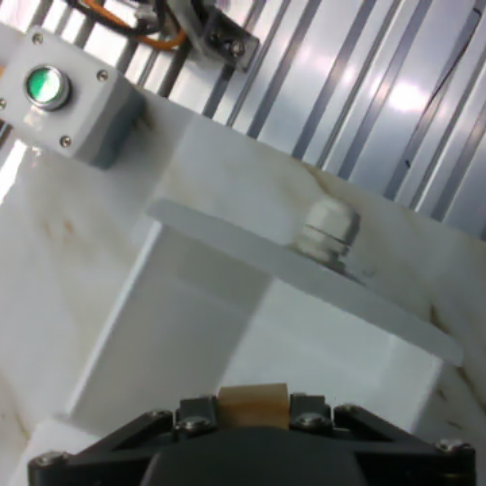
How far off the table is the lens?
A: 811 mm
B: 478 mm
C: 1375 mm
B
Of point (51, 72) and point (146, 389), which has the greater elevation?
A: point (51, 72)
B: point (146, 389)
B
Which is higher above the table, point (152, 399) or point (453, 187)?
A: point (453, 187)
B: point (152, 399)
B
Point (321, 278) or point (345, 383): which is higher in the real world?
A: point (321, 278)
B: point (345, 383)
A
